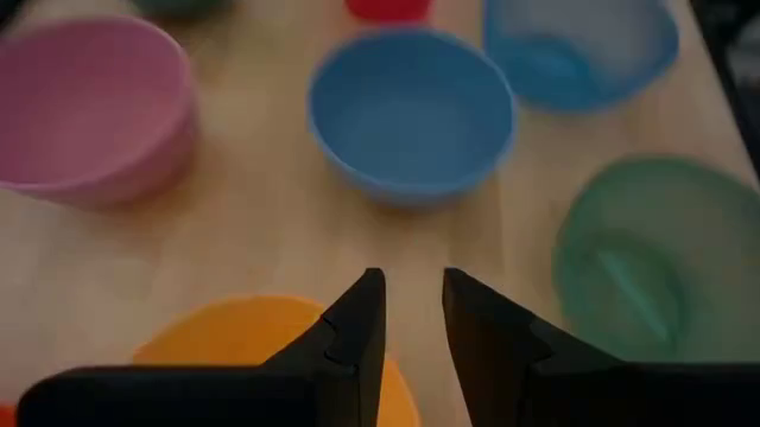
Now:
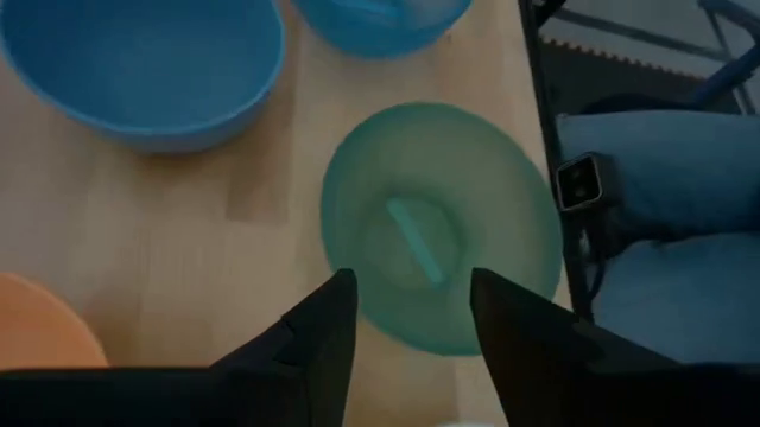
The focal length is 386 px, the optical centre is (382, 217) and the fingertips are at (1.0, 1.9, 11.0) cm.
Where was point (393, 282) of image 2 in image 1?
[616, 337]
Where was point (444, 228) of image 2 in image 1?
[662, 282]
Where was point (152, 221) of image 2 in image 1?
[390, 273]
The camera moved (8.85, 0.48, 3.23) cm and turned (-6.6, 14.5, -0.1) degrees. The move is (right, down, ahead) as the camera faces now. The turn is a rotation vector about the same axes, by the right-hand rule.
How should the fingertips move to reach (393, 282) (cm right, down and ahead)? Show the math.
Same point in image 1: (616, 337)
Lens distortion: small
With the camera's turn undone = (616, 337) rotated by (6.6, -14.5, 0.1) degrees = (494, 280)
Parallax in x = 494 - 393 = 101 px
Pixels from centre = 494 - 382 = 112 px
Depth = (focal length · move right - pixels from centre · move ahead) / parallax = (386 · 8.85 - 112 · 3.23) / 101 = (3416.1 - 361.76) / 101 = 3054.34 / 101 = 30.2 cm
Right of the camera = (x - centre x) · depth / focal length = (393 - 382) · 30.2 / 386 = 0.9 cm
Down from the camera = (y - centre y) · depth / focal length = (282 - 217) · 30.2 / 386 = 5.1 cm
Offset = (right, down, depth) - fingertips = (0.9, 5.1, 30.2) - (1.0, 1.9, 11.0) = (-0.1, 3.2, 19.2) cm
Between the fingers? no
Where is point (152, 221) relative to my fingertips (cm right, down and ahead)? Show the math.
Same point in image 1: (390, 273)
Lens distortion: small
With the camera's turn undone = (390, 273) rotated by (6.6, -14.5, 0.1) degrees = (291, 229)
Parallax in x = 291 - 152 = 139 px
Pixels from centre = 291 - 382 = -91 px
Depth = (focal length · move right - pixels from centre · move ahead) / parallax = (386 · 8.85 - (-91) · 3.23) / 139 = (3416.1 - (-293.93)) / 139 = 3710.03 / 139 = 26.7 cm
Right of the camera ≈ -16.1 cm
Down from the camera ≈ 0.3 cm
Offset = (right, down, depth) - fingertips = (-16.1, 0.3, 26.7) - (1.0, 1.9, 11.0) = (-17.1, -1.6, 15.7) cm
Between the fingers? no
